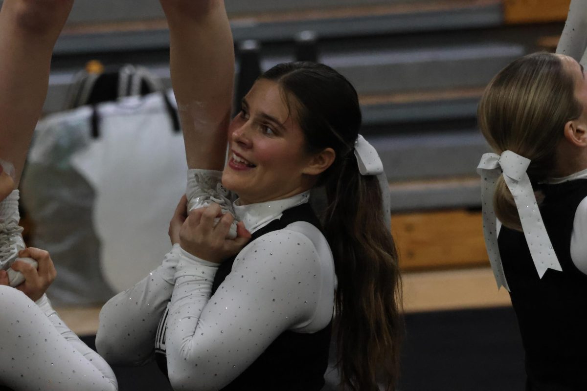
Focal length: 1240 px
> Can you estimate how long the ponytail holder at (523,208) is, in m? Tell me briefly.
I'd guess 0.20 m.
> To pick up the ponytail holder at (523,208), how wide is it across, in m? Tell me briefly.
Somewhere near 0.09 m.
